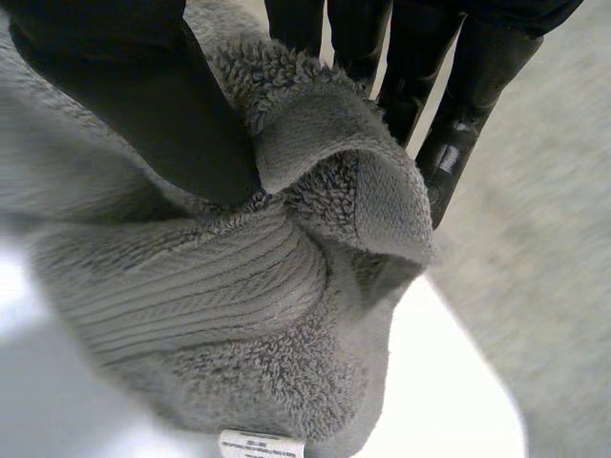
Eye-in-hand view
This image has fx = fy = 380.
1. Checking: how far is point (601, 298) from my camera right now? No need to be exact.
Roughly 0.52 m from the viewpoint.
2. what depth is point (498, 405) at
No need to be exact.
Roughly 0.56 m.
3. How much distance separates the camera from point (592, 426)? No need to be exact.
It's roughly 0.56 m from the lens.
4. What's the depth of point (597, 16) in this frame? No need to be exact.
Point (597, 16) sits about 0.47 m away.
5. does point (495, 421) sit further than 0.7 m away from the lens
Nope.
